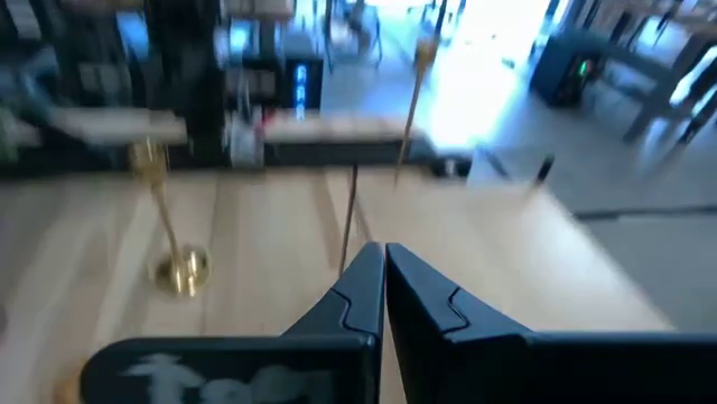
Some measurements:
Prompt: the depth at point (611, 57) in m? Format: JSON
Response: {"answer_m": 2.83}

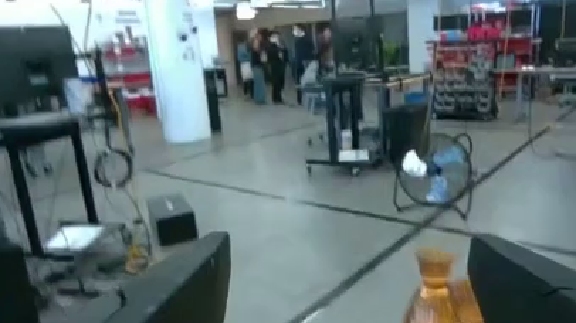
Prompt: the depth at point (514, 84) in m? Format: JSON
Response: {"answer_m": 5.66}

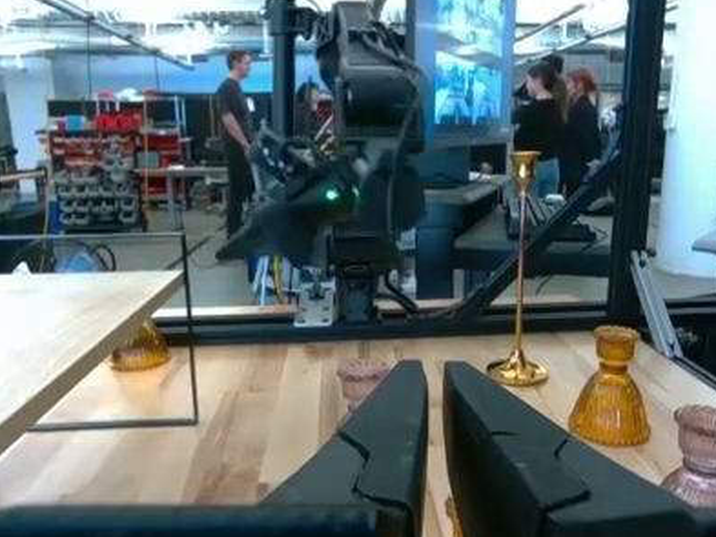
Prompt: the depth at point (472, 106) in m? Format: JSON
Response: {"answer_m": 1.23}

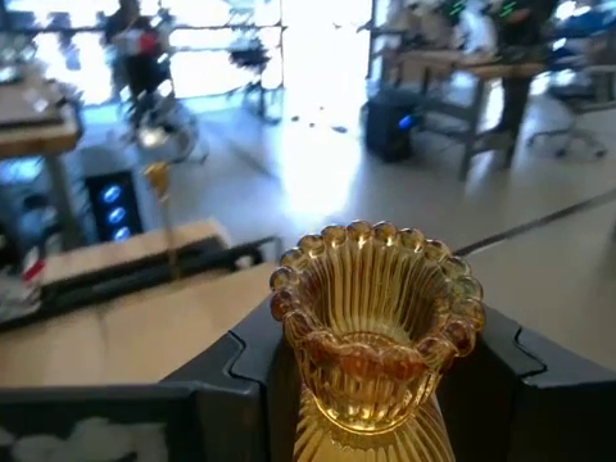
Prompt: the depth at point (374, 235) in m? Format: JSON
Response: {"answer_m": 0.09}

